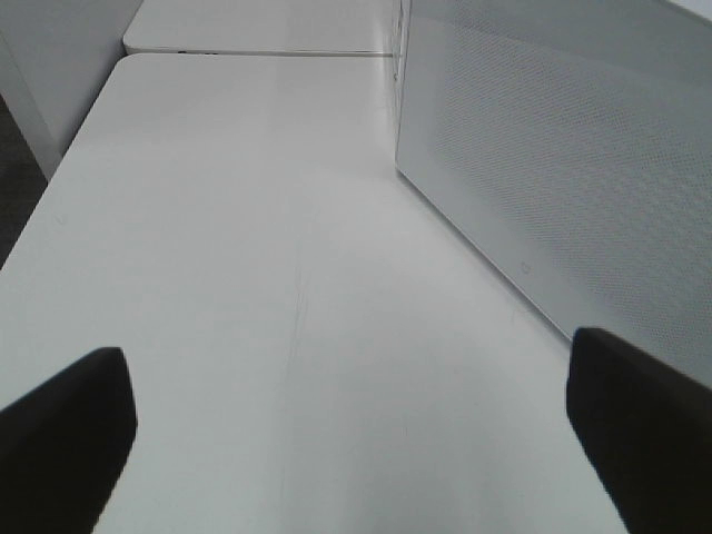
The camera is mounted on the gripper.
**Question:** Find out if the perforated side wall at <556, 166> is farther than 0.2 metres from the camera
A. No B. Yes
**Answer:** B

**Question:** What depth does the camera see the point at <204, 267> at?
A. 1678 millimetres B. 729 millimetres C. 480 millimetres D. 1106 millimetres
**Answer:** C

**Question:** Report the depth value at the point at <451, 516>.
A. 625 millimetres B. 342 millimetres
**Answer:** B

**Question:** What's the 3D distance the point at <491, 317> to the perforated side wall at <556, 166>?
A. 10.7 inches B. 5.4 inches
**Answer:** B

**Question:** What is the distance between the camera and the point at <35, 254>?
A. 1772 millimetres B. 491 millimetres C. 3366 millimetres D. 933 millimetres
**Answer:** B

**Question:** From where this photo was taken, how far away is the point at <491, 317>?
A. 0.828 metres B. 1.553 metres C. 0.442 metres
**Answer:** C

